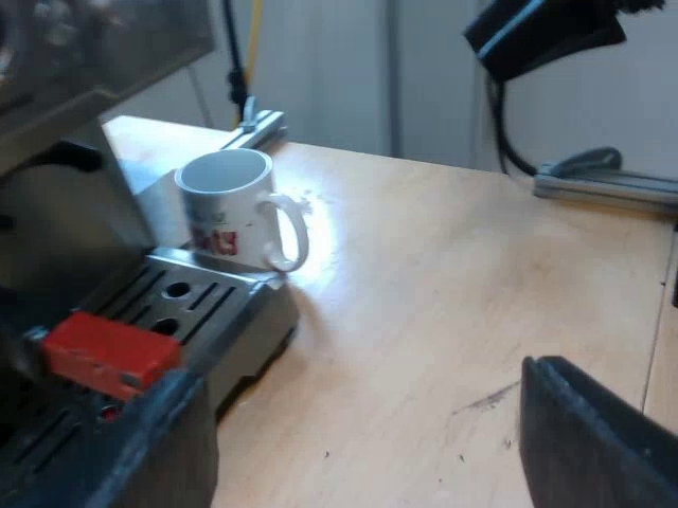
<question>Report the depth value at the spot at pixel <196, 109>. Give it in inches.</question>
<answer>about 59.5 inches</answer>
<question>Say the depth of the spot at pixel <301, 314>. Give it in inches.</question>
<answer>about 20.8 inches</answer>
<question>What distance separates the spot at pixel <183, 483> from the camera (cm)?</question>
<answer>about 10.2 centimeters</answer>
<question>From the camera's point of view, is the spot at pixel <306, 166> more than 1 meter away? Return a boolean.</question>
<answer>false</answer>
